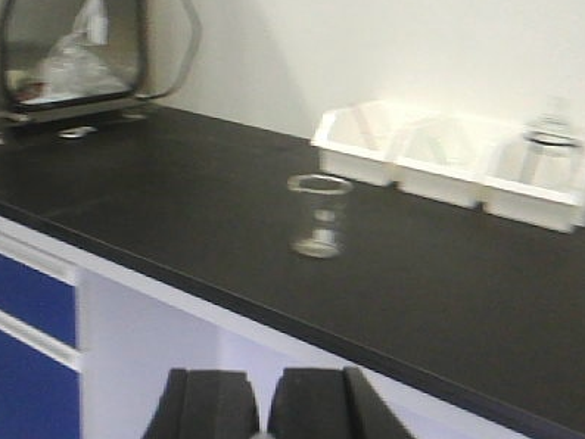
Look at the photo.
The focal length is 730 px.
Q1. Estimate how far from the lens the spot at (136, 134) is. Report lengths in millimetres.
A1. 1501mm

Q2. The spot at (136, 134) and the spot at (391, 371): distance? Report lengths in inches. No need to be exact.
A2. 37in

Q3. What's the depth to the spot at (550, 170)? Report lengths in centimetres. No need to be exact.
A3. 117cm

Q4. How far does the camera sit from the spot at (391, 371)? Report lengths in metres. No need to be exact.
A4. 0.73m

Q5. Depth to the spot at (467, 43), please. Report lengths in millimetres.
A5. 1341mm

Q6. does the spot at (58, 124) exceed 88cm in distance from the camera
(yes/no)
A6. yes

